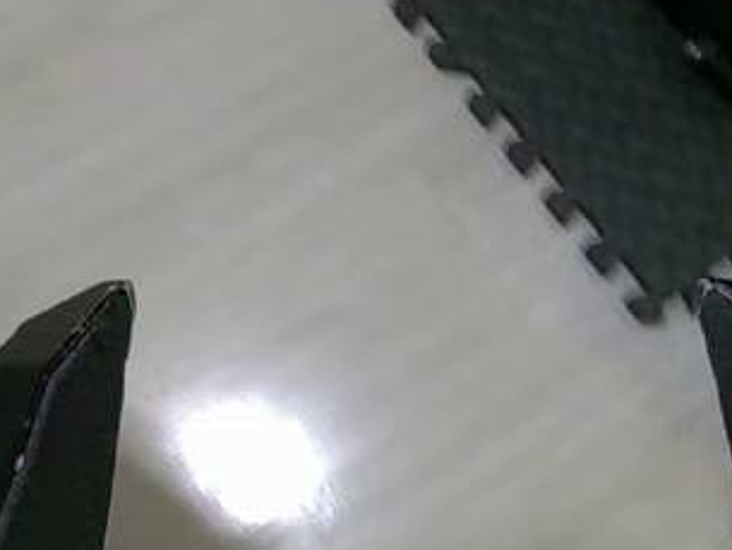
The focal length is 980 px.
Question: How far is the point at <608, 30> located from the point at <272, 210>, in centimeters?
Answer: 34.7 cm

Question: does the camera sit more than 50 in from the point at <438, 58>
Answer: no

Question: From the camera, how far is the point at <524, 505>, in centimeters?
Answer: 79.8 cm

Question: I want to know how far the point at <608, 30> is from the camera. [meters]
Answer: 0.875 m

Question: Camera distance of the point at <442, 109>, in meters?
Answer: 0.868 m

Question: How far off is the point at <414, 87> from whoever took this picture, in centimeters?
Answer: 87.2 cm

